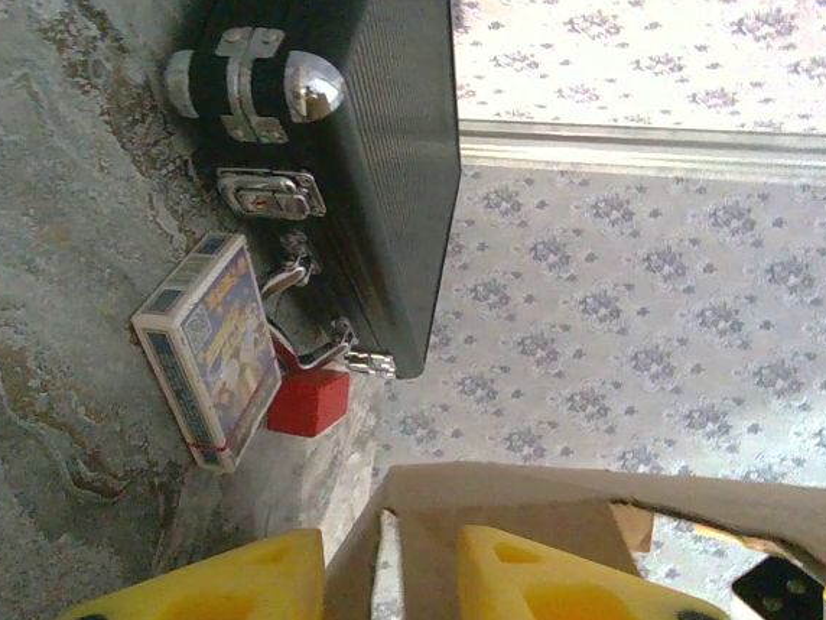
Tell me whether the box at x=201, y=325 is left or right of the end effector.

Left.

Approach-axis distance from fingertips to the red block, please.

~0.208 m.

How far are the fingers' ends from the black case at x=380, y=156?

~0.187 m.

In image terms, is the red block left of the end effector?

Yes.

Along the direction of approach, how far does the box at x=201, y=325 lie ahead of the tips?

~0.126 m.

